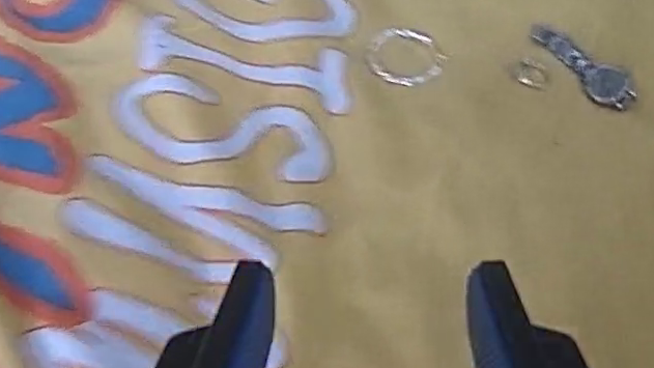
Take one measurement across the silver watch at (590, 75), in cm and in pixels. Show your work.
Physical span ≈ 6.7 cm
Edge pixels: (531, 40), (635, 101)
Span in pixels = √((635 − 531)² + (101 − 40)²) = 121 px
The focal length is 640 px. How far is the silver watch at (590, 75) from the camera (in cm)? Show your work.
Distance = focal length × physical span / span in pixels = 640 × 6.7 / 121 = 35.4 cm
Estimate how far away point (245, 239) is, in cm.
25.7
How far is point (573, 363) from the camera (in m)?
0.087
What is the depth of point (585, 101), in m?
0.322
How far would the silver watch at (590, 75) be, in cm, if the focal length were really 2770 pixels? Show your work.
Distance = focal length × physical span / span in pixels = 2770 × 6.7 / 121 = 153.4 cm
